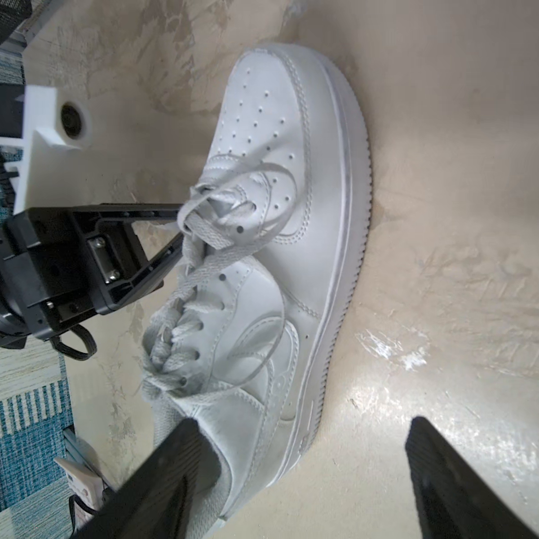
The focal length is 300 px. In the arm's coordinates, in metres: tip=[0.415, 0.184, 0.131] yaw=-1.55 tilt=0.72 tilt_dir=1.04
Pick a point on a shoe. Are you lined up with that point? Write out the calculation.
Shoe: at (240, 335)
Going straight down, the gripper lands at: (410, 335)
Error right in the picture ≈ -0.067 m
Error up in the picture ≈ 0.007 m
Picture right, in the arm's axes = (cos(yaw), sin(yaw)) = (cos(-1.55), sin(-1.55)) = (0.021, -1.000)
Picture up, in the arm's axes = (-sin(yaw), cos(yaw)) = (1.000, 0.021)
Move = error right × picture right + error up × picture up = -0.067 × (0.021, -1.000) + 0.007 × (1.000, 0.021) = (0.006, 0.067) m
New position = tip + move = (0.415, 0.184) + (0.006, 0.067) = (0.421, 0.251) m
Distance to move = √(0.006² + 0.067²) = 0.067 m
Lined up (within 0.02 m)? 0.067 ≥ 0.02, so no
